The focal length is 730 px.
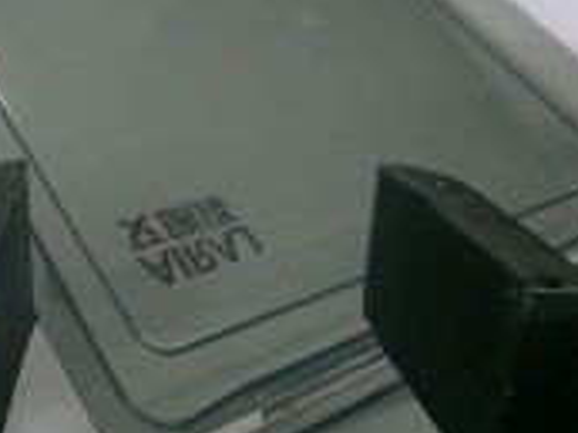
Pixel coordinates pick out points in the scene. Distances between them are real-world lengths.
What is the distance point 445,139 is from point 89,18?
110 mm

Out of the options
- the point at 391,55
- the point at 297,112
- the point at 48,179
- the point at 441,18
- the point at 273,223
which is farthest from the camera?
the point at 441,18

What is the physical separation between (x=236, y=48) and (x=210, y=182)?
0.049 meters

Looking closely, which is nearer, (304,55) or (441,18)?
(304,55)

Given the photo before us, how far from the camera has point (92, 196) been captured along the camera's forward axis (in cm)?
14.3

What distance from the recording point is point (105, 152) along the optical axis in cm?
15.3

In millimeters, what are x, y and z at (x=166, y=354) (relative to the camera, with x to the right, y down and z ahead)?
(-23, 26, 135)

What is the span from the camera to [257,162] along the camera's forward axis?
0.177 meters

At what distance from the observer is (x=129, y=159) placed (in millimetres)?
156

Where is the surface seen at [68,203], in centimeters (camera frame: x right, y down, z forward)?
(-4.3, -0.3, 13.9)

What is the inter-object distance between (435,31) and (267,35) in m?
0.076

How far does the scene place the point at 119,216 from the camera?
0.145 m

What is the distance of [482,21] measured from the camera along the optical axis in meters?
0.277

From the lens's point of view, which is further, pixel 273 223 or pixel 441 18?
pixel 441 18

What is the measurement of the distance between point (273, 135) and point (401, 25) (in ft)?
0.284

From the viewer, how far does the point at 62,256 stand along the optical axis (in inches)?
5.26

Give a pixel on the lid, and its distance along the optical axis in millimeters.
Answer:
(257, 122), 185 millimeters

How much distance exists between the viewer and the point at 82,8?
0.173 m
